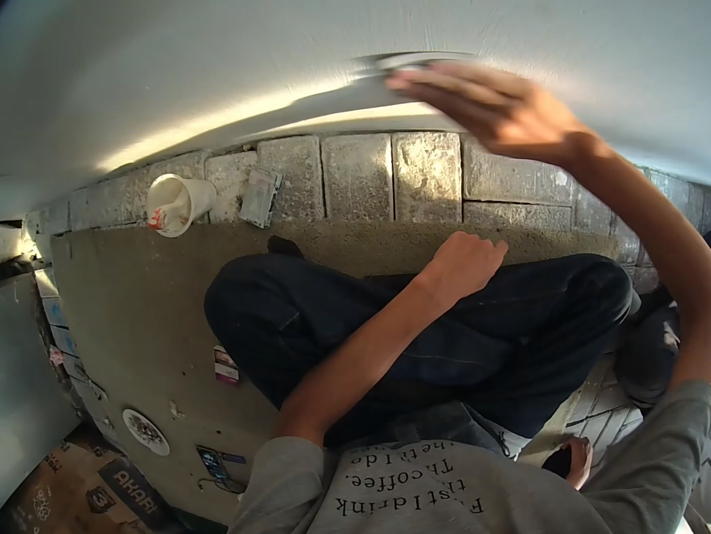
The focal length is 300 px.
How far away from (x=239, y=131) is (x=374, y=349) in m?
0.38

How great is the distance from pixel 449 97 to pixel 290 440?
366 millimetres

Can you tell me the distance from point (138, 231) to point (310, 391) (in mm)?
490

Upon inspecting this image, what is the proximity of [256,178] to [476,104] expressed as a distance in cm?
34.4

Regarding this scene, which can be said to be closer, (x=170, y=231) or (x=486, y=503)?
(x=486, y=503)

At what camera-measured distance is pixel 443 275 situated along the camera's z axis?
32.9 centimetres

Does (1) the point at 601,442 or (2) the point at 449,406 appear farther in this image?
(1) the point at 601,442

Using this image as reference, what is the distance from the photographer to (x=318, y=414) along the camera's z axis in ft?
1.02

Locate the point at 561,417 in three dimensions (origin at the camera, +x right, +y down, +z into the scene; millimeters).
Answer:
(504, 377, 531)

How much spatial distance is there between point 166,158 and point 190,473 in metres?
0.96

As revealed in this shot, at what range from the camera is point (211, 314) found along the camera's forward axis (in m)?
0.30

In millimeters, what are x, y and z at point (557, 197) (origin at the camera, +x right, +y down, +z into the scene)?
(343, -120, 408)

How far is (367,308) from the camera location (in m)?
0.37

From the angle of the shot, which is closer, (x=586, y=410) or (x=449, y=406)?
(x=449, y=406)

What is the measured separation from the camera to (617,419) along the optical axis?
54.5cm

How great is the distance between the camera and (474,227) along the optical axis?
0.44 meters

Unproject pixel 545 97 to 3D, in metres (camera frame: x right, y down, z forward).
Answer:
(0.148, -0.136, 0.169)

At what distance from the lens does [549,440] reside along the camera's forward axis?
0.55 meters

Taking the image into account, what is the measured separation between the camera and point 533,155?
0.21 meters

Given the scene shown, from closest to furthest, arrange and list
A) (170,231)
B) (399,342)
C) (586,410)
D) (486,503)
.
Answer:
(486,503) → (399,342) → (170,231) → (586,410)

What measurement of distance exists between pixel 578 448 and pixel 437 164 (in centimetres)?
75.9

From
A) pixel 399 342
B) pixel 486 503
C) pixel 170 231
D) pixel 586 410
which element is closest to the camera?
pixel 486 503

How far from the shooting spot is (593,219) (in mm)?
411
